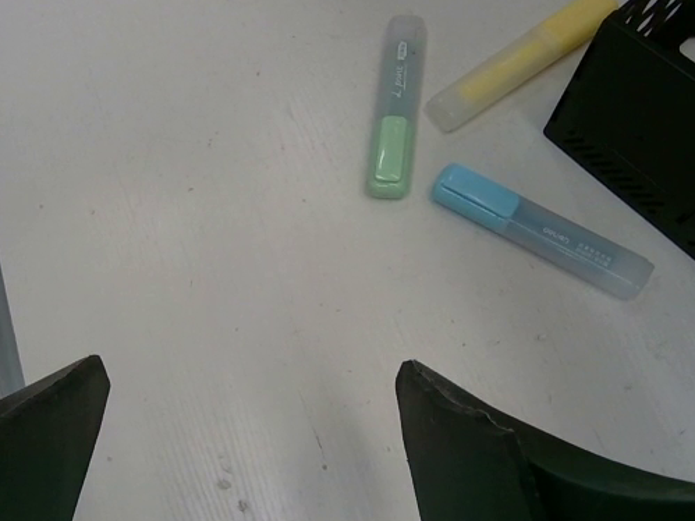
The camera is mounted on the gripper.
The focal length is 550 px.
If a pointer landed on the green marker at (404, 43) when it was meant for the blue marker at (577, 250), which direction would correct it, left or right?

Right.

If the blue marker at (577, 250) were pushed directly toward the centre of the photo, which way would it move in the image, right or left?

Left.

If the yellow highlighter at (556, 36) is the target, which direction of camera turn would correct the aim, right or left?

Right.

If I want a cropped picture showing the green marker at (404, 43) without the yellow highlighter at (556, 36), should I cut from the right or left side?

Right.

